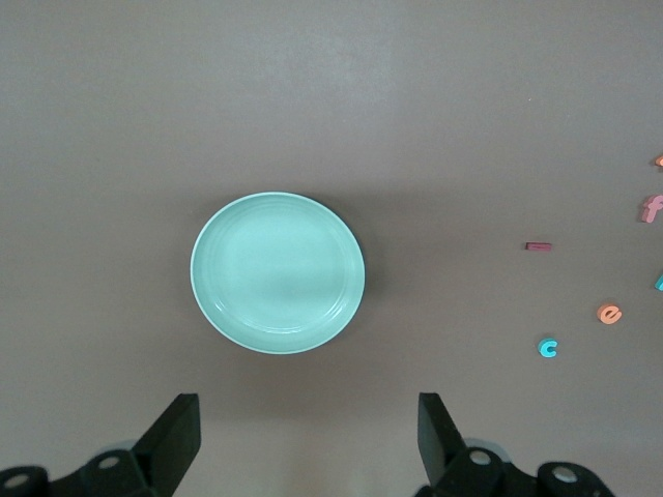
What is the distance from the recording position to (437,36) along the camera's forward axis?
0.408m

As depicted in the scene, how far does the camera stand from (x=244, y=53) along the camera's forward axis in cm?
40.8

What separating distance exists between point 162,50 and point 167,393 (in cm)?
41.7

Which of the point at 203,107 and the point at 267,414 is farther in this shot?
the point at 267,414

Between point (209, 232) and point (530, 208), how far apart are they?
36.9cm

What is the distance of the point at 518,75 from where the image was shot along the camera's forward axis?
1.382 feet

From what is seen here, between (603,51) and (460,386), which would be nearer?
(603,51)

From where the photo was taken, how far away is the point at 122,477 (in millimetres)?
99

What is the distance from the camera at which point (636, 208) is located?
0.469 metres

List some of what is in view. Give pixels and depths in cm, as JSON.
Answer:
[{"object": "green plate", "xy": [278, 271], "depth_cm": 47.7}]

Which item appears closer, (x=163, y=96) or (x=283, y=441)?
(x=163, y=96)

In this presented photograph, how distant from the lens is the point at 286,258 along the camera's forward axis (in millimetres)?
473

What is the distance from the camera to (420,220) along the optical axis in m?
0.467

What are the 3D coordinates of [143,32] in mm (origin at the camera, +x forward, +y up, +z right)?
(400, 222, -193)

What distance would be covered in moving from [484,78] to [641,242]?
28.2 centimetres

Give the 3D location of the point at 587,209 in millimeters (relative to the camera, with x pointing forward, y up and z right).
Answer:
(468, 51, 298)

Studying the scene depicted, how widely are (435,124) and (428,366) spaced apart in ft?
0.998

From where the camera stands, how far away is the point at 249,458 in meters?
0.569
